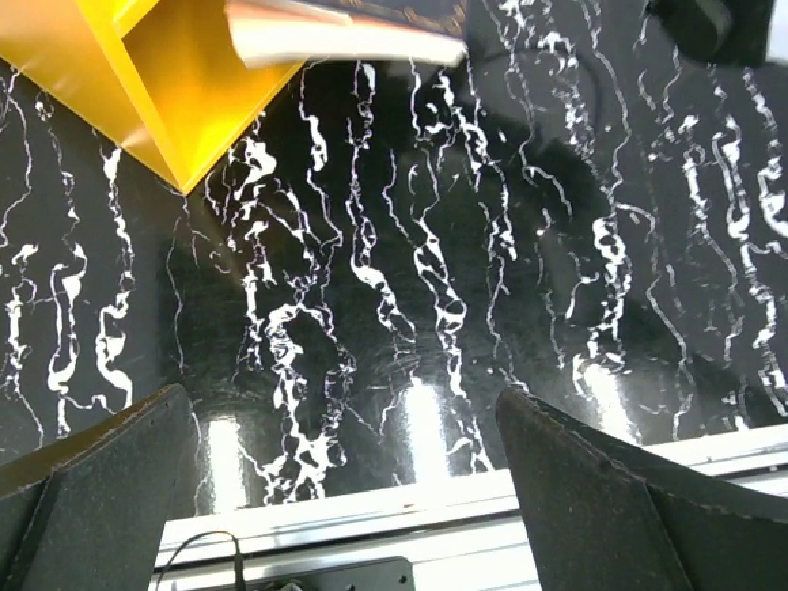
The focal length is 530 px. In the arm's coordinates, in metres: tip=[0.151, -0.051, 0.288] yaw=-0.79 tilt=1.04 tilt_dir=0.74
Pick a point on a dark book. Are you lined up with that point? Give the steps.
Dark book: pixel (269, 30)
Going straight down, the gripper lands at: (329, 415)
Error right in the image ~ -0.043 m
Error up in the image ~ 0.225 m
Image right, in the arm's axes = (cos(yaw), sin(yaw)) = (cos(-0.79), sin(-0.79)) = (0.704, -0.710)
Image up, in the arm's axes = (-sin(yaw), cos(yaw)) = (0.710, 0.704)
Move = error right * image right + error up * image up = -0.043 * (0.704, -0.710) + 0.225 * (0.710, 0.704) = (0.129, 0.189) m
New position = tip + move = (0.151, -0.051) + (0.129, 0.189) = (0.280, 0.138) m
Length of the move = sqrt(0.129**2 + 0.189**2) = 0.229 m
Lined up (within 0.02 m)? 0.229 >= 0.02, so no
